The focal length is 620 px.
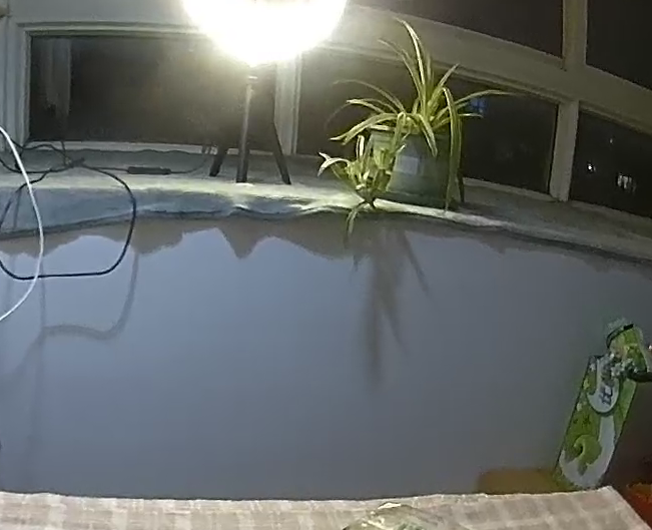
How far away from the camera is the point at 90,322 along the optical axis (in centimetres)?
80.5

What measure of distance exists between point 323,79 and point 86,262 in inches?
39.03

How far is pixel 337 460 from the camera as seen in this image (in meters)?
0.96

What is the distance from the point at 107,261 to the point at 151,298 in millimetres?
80

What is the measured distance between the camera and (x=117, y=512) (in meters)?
0.42

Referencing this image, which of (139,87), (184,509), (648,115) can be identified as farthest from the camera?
(648,115)

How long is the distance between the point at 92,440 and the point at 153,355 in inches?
6.57

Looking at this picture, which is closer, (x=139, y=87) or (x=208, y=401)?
(x=208, y=401)

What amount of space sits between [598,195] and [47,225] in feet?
5.73

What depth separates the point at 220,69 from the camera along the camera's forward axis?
1.54m

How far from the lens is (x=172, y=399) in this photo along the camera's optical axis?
862 millimetres

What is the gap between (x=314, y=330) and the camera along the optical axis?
899 millimetres

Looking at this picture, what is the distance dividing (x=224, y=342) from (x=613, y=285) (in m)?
0.70

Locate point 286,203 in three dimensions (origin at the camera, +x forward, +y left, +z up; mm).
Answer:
(842, 51, 83)

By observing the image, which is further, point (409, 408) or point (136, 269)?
point (409, 408)

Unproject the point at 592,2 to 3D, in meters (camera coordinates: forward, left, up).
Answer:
(1.758, -0.914, 0.867)

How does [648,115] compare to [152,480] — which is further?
[648,115]

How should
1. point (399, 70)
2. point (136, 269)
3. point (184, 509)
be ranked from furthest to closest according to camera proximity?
point (399, 70)
point (136, 269)
point (184, 509)

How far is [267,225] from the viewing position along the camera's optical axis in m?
0.85

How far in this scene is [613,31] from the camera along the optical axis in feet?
5.91

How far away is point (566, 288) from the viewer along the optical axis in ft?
3.31

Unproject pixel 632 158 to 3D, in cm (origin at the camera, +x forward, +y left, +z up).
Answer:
(193.4, -107.8, 40.0)

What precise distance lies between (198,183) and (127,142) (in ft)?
2.46
